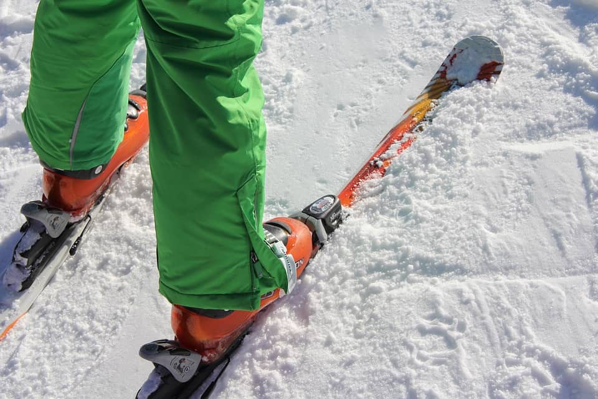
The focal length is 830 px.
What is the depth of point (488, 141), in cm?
121.9
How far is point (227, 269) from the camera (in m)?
0.96
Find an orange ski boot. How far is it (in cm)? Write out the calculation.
Position in the image: (238, 322)
Endpoints: (191, 348), (337, 199)
Size in the image = √((337 − 191)² + (348 − 199)²) = 209 px
True size ≈ 27.1 cm
Distance from the camera = focal length × true size ÷ size in the image = 830 × 27.1 ÷ 209 = 107.6 cm
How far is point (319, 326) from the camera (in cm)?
108.4
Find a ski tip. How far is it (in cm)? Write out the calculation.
Position in the image: (473, 60)
Endpoints: (438, 73), (502, 50)
Size in the image = √((502 − 438)² + (73 − 50)²) = 68 px
True size ≈ 10.9 cm
Distance from the camera = focal length × true size ÷ size in the image = 830 × 10.9 ÷ 68 = 133.0 cm
